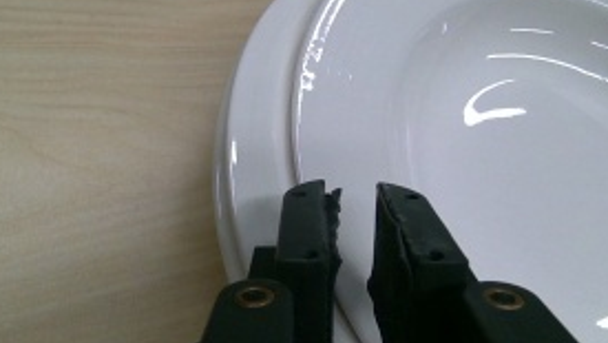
[request] Estimate the distance between the camera and the surface at (573,215).
(A) 0.183 m
(B) 0.659 m
(C) 0.347 m
(D) 1.250 m
[reply] A
[request] Next: depth of the surface at (600,268) minus depth of the surface at (7,302).
(A) 0.104 m
(B) 0.057 m
[reply] B
[request] What's the depth to the surface at (261,217)?
(A) 0.163 m
(B) 0.101 m
(C) 0.261 m
(D) 0.418 m
[reply] B
[request] depth check: the surface at (149,184) vs the surface at (544,240), which is farther
(A) the surface at (544,240)
(B) the surface at (149,184)
[reply] A
[request] In the actual world, the surface at (573,215) is how far from the surface at (149,184)?
(A) 0.157 m
(B) 0.312 m
[reply] A
